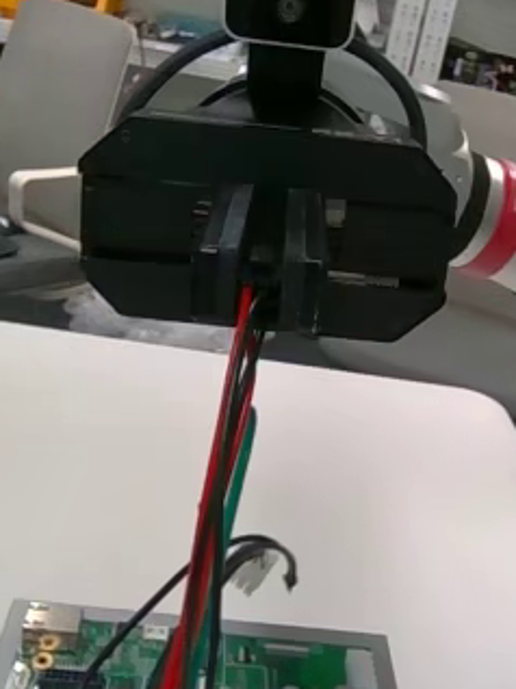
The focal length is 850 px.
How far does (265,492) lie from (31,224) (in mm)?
1173

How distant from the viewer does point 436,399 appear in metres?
1.047

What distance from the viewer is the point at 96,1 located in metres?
2.469

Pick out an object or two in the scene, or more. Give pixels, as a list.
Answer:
- wires (222,508)

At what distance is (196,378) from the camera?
985mm

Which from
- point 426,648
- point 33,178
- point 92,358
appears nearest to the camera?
point 426,648

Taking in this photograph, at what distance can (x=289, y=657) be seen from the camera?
0.425 metres

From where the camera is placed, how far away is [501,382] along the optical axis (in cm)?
184.9

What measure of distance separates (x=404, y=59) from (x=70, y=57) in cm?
104.4

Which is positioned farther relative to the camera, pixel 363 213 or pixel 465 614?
pixel 465 614

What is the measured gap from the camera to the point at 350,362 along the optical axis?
1798 mm

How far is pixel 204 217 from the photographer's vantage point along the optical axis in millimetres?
263

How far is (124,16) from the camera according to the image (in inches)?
106.58

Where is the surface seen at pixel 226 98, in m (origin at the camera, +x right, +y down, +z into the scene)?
(-0.010, -0.084, 0.288)

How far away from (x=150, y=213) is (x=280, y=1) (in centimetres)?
7.7

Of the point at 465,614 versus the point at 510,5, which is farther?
the point at 510,5

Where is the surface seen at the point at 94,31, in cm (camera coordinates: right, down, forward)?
(-35.6, -68.6, 187.2)

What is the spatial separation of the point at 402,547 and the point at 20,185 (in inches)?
48.16
